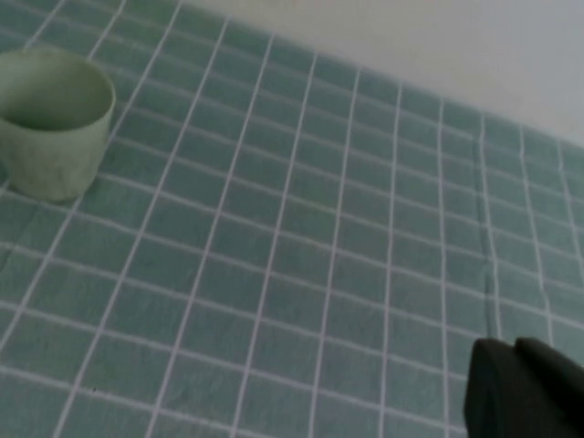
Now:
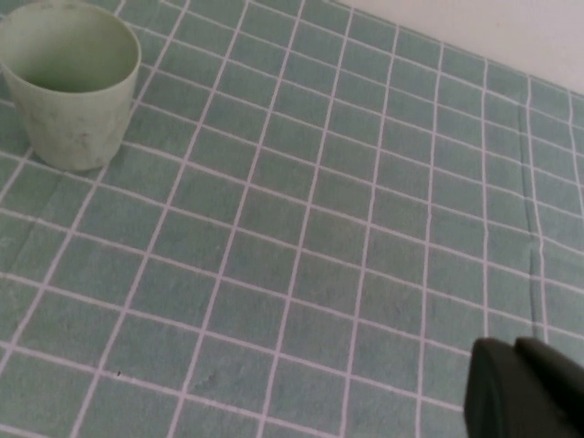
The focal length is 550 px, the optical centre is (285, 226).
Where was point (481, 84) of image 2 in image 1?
[437, 120]
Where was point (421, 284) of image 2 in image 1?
[383, 303]
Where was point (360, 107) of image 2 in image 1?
[325, 140]
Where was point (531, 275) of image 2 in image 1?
[486, 294]
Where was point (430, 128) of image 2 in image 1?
[390, 160]
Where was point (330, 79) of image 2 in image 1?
[296, 115]
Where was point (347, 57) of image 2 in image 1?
[312, 95]
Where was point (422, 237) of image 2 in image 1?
[384, 261]
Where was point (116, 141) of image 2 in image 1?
[91, 174]
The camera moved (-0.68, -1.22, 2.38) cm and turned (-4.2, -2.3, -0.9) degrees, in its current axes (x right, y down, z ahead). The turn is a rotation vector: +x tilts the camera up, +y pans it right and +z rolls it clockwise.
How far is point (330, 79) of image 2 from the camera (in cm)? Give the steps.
In image 1: (296, 115)
Lens distortion: small
Corrected for the turn = (296, 115) rotated by (4.2, 2.3, 0.9) degrees = (321, 72)
Parallax in x = 321 - 330 = -9 px, too small to triangulate
Depth ≈ 49.9 cm
